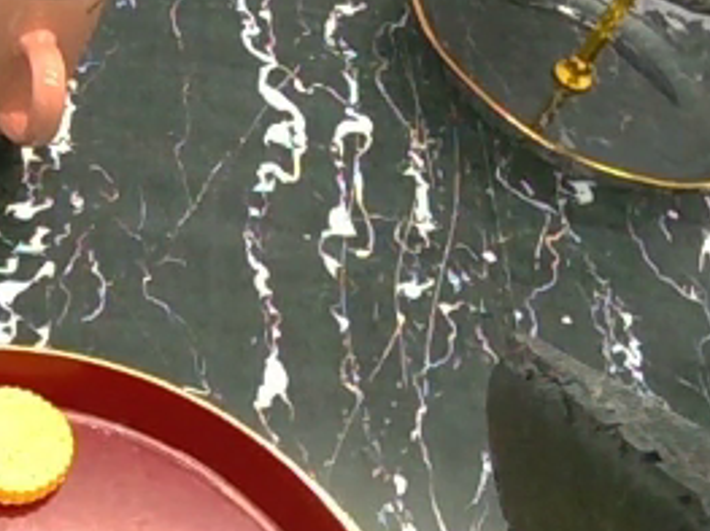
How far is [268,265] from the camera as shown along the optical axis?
554 mm

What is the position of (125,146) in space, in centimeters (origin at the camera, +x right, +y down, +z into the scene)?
(-11.4, -5.9, 56.6)

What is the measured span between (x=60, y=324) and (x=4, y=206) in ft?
0.223

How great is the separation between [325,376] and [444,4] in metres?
0.284

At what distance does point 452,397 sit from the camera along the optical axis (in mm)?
547

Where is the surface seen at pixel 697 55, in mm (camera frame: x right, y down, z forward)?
(217, -136, 790)

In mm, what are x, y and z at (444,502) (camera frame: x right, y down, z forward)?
(35, 100, 509)

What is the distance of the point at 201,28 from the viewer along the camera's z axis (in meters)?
0.644

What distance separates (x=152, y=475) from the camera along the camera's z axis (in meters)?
0.457

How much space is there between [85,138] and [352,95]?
16.3 centimetres

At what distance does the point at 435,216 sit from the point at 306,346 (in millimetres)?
123

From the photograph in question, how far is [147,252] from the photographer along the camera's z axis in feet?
1.740

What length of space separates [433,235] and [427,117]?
9.0cm

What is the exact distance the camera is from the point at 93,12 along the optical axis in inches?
19.23

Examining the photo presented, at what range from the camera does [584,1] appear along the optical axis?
78.0cm

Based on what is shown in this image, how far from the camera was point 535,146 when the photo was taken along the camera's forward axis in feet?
2.094

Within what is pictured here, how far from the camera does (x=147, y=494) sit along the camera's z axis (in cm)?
45.1

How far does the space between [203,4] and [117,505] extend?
1.064 feet
